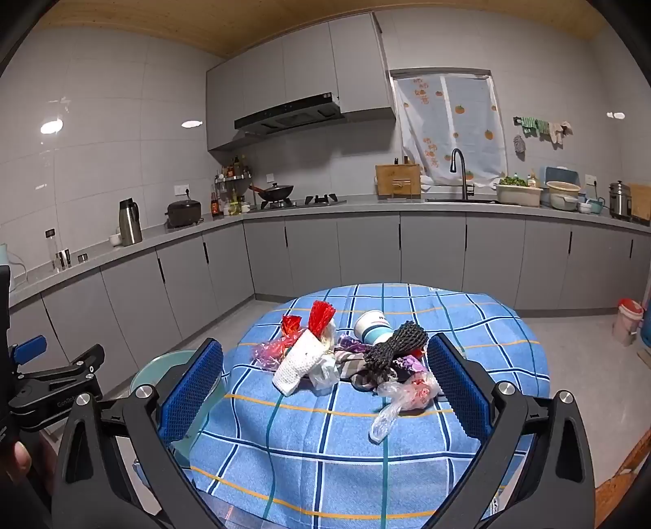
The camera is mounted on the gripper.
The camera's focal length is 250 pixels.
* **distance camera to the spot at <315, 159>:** 84.6 inches.
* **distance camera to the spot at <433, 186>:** 72.9 inches.
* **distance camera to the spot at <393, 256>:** 62.9 inches.
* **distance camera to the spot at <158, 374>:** 18.1 inches.
